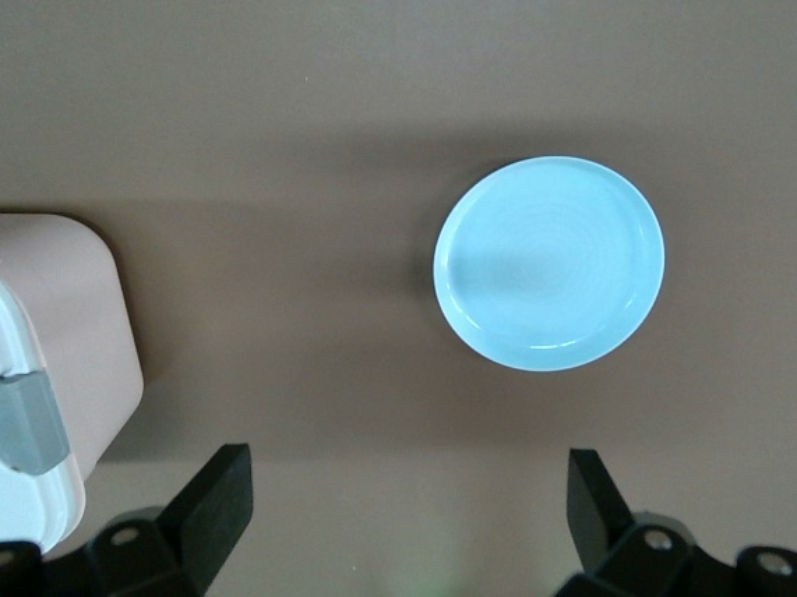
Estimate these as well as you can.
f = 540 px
<question>Please say if the plate at pixel <550, 248> is on the left or right of the tool. Answer in JSON.</question>
<answer>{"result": "right"}</answer>
<question>What's the approach-axis offset to the plate at pixel <550, 248> from the fingertips? (in centimeters) Answer in JSON.</question>
<answer>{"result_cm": 28.2}</answer>
<question>Figure out if the end effector must move up or down in its own image frame to point at the plate at pixel <550, 248>. Answer in JSON.</question>
<answer>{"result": "up"}</answer>
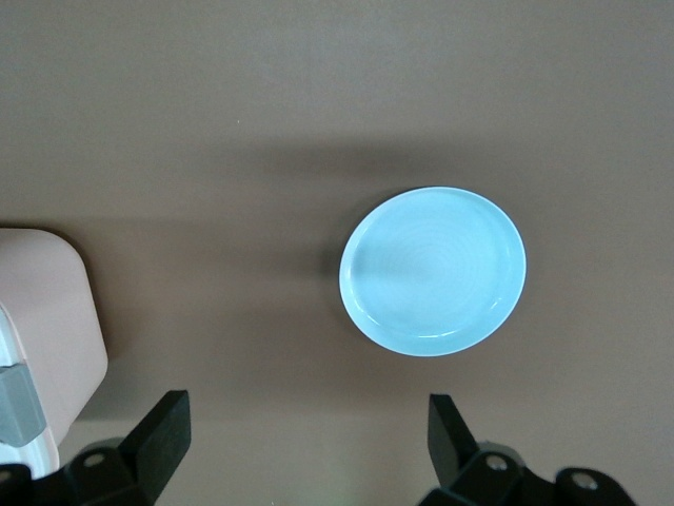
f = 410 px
<question>Please say if the plate at pixel <434, 264> is on the left or right of the tool. Answer in JSON.</question>
<answer>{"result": "right"}</answer>
<question>What's the approach-axis offset to the plate at pixel <434, 264> from the fingertips? (in centimeters) Answer in JSON.</question>
<answer>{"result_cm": 25.3}</answer>
<question>Figure out if the end effector must move up or down in its own image frame to point at the plate at pixel <434, 264>. Answer in JSON.</question>
<answer>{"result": "up"}</answer>
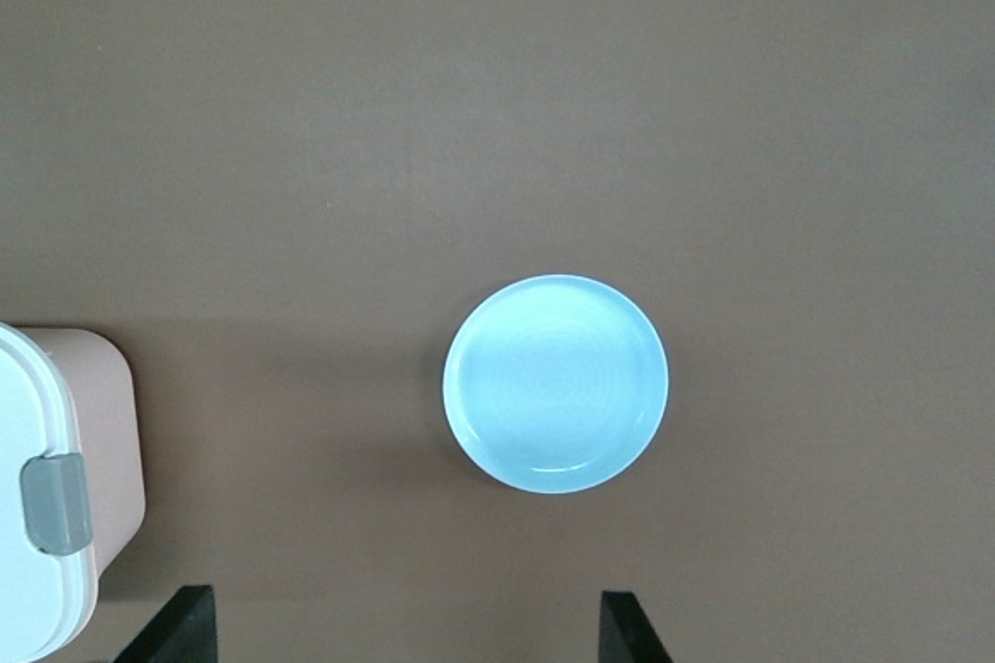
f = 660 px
<question>Please say if the plate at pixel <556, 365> is on the left or right of the tool. Answer in JSON.</question>
<answer>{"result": "right"}</answer>
<question>What's the approach-axis offset to the plate from the fingertips? (in centimeters) Answer in JSON.</question>
<answer>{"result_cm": 38.8}</answer>
<question>Figure out if the end effector must move up or down in its own image frame to point at the plate. Answer in JSON.</question>
<answer>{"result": "up"}</answer>
